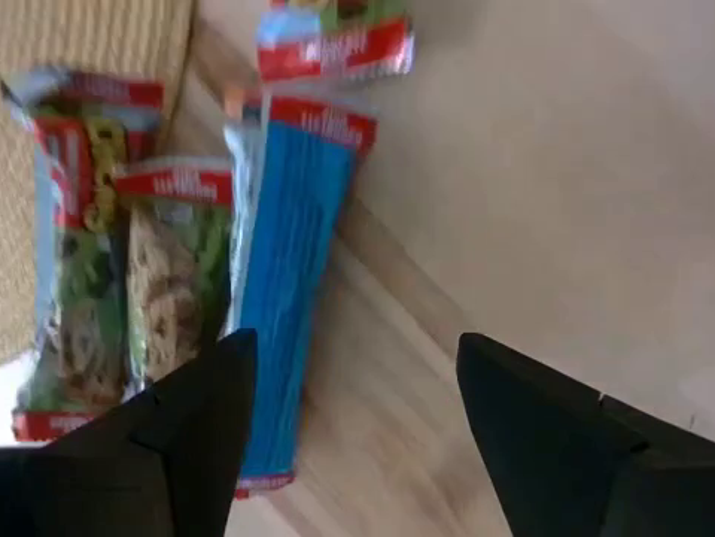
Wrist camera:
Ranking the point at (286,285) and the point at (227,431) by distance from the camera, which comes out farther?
Looks like the point at (286,285).
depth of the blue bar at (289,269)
About 138 mm from the camera.
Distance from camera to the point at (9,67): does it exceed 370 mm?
nope
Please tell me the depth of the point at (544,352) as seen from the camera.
Estimated at 147 mm.
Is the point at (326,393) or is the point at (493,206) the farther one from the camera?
Probably the point at (326,393).
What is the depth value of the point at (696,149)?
Roughly 129 mm from the viewpoint.
